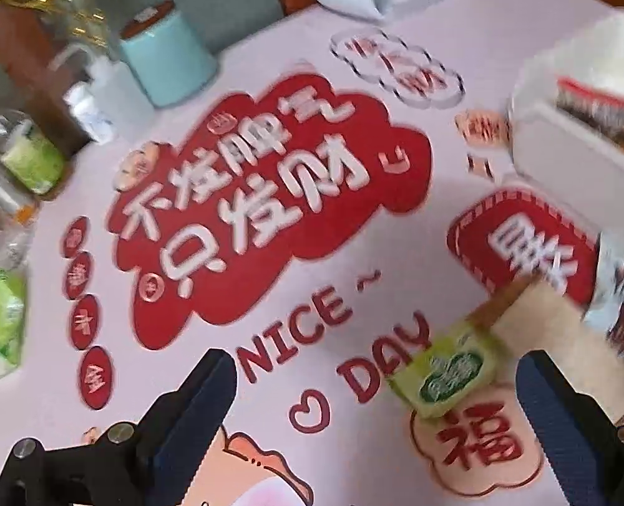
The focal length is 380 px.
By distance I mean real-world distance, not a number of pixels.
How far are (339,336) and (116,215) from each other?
30.8cm

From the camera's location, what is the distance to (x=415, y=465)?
8.06 inches

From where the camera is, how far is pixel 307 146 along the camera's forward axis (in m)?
0.367

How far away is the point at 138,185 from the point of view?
425 mm

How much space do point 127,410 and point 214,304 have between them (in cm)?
12.5

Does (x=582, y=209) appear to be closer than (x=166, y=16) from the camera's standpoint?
Yes

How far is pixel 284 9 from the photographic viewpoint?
0.568 meters

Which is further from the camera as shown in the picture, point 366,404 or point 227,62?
point 227,62

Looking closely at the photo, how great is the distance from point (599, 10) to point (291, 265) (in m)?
0.590

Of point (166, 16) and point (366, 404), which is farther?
point (166, 16)

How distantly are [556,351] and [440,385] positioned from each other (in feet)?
0.254

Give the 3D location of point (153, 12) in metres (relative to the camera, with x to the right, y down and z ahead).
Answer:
(-0.222, -0.309, 0.402)

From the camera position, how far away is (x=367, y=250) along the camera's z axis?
290 mm

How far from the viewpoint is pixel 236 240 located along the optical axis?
333 mm

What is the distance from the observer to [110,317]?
0.337m

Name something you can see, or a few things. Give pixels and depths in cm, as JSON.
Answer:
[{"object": "beige flat pack", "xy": [568, 345], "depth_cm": 19.6}, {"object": "small green packet", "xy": [446, 369], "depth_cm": 21.4}, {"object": "brown packet", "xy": [621, 296], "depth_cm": 19.3}, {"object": "teal canister", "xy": [168, 59], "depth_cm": 43.3}]

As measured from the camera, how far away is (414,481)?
20.0 cm

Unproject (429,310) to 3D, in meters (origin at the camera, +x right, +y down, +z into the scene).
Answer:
(0.079, 0.040, 0.252)
